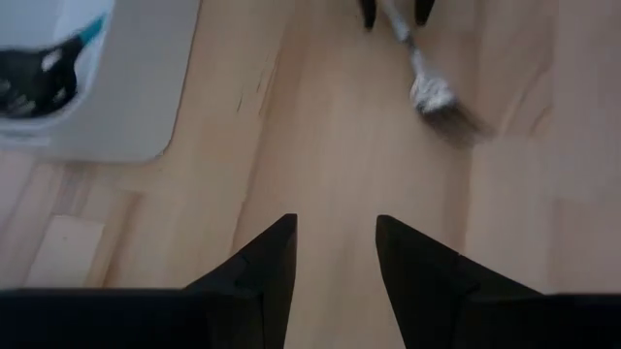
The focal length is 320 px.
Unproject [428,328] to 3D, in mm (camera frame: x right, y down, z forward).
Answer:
(26, 34, 70)

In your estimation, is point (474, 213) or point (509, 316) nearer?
point (509, 316)

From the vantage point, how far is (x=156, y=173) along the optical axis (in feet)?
0.713

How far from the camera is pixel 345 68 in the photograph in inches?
8.75

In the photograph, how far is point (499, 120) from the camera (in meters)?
0.201

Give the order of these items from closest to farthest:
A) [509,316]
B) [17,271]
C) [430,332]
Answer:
[509,316] → [430,332] → [17,271]

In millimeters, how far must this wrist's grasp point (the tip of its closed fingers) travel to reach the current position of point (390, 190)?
96

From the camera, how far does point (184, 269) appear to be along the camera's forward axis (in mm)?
198

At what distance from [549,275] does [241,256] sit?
0.608ft

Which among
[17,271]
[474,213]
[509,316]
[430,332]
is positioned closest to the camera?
[509,316]

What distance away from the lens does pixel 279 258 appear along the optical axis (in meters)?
0.074

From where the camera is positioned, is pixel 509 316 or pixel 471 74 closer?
pixel 509 316

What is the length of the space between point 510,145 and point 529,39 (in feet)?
0.264

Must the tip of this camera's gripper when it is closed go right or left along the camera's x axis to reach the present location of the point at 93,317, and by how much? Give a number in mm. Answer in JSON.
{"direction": "left", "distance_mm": 34}

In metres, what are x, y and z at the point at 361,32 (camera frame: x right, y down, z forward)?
(0.036, -0.106, 0.228)

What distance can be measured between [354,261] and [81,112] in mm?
165

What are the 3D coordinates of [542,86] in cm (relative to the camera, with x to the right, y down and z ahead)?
(15.1, -6.0, 20.3)

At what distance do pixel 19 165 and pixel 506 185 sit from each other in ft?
1.112

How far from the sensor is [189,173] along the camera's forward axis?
0.704 feet

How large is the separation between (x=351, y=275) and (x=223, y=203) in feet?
0.308

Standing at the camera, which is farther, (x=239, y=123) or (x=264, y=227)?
(x=239, y=123)

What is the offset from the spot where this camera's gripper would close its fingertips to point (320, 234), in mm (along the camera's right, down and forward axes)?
(-5, 16, 85)

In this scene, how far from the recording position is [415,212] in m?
0.192

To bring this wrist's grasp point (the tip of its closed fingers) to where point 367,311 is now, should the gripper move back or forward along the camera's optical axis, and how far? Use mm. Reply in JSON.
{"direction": "forward", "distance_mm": 71}

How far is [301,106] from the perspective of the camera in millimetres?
218

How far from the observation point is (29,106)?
0.659 ft

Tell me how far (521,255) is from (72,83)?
0.324m
